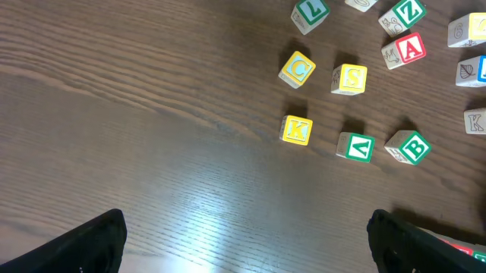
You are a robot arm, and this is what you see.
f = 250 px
- If a curtain were drawn across the photo starting from the left edge, would the light-wood cube at 404,51 be hidden before the centre is? Format: JSON
- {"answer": "no"}
- With the camera turned upside down around its lens axis, which side of the light-wood cube at 404,51 would the yellowish cube at 296,129 be on, left or right? Format: JSON
- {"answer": "right"}
